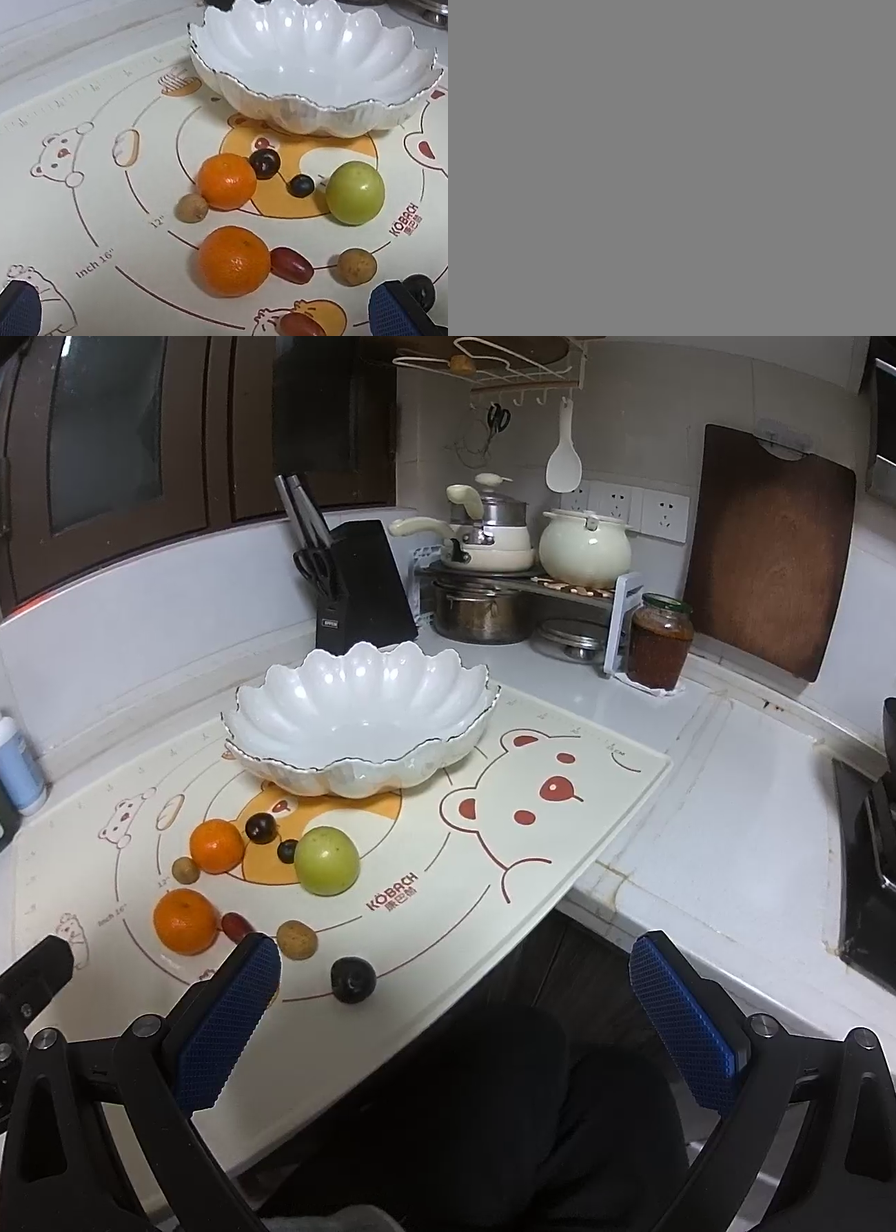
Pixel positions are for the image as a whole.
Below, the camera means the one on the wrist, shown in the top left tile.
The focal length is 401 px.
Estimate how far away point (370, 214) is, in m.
0.287
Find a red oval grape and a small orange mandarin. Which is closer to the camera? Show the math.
Red oval grape: at (291, 263), depth ≈ 26.1 cm
Small orange mandarin: at (226, 181), depth ≈ 30.1 cm
Compare the depths: 26.1 < 30.1
Answer: red oval grape
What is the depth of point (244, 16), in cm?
49.5
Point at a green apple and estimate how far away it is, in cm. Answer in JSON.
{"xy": [354, 192], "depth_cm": 28.3}
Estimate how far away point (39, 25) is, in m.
0.506
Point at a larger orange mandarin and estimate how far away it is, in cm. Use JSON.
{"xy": [234, 260], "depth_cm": 24.0}
